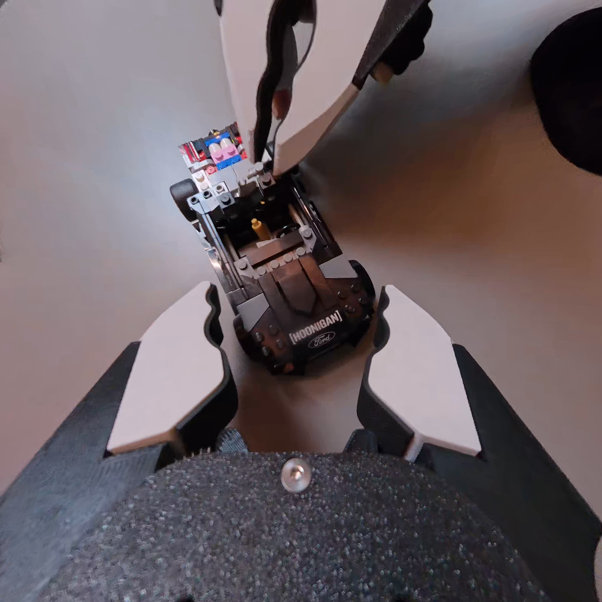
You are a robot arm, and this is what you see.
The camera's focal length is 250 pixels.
viewer distance to the surface at (178, 441):
2.4 inches
depth order the surface at (359, 295) vs the surface at (402, 546) - farther:
The surface at (359, 295)
the surface at (196, 152) z distance from camera:
6.2 inches
the surface at (432, 31) observed depth:
7.9 inches
the surface at (64, 382) / the surface at (196, 152) distance:
6.4 inches
the surface at (64, 382) depth estimate:
6.0 inches
the surface at (367, 21) depth estimate:
3.7 inches
